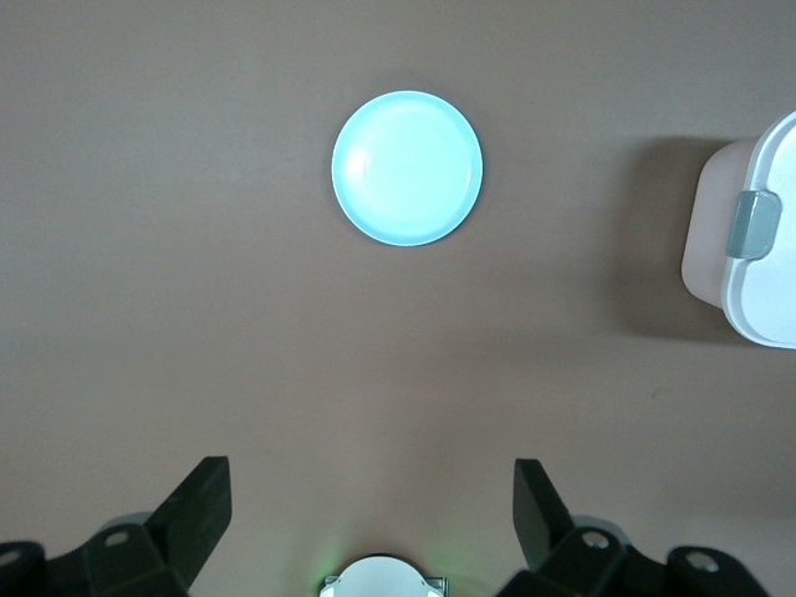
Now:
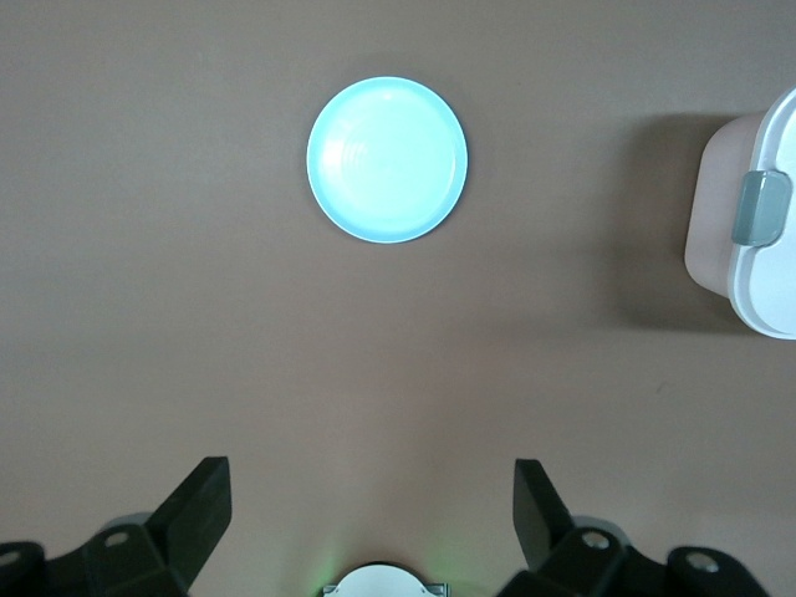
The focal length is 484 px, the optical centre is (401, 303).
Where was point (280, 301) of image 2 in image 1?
[298, 298]
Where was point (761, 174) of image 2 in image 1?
[754, 194]
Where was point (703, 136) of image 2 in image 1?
[701, 157]
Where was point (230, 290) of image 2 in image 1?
[251, 285]
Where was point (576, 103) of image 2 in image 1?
[585, 123]
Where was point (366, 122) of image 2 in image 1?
[388, 132]
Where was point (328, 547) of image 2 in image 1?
[333, 539]
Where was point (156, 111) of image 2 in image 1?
[190, 113]
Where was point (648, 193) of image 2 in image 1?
[649, 208]
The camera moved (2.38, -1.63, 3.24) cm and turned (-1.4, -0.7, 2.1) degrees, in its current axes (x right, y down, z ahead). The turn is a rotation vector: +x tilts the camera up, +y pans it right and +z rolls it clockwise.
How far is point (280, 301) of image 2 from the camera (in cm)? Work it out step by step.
In image 1: (298, 298)
Lens distortion: small
With the camera's turn undone = (298, 298) rotated by (1.4, 0.7, -2.1) degrees = (304, 290)
Shift in x = 304 - 280 = 24 px
Pixels from centre = 304 - 401 = -97 px
Depth = (focal length × move right - pixels from centre × move ahead) / shift = (484 × 2.38 - (-97) × 3.24) / 24 = (1151.92 - (-314.28)) / 24 = 1466.2 / 24 = 61.1 cm
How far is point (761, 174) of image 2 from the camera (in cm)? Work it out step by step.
In image 1: (754, 194)
Lens distortion: small
With the camera's turn undone = (754, 194) rotated by (1.4, 0.7, -2.1) degrees = (761, 167)
Shift in y = 167 - 174 = -7 px, too small to triangulate
Depth by eye ≈ 41.4 cm
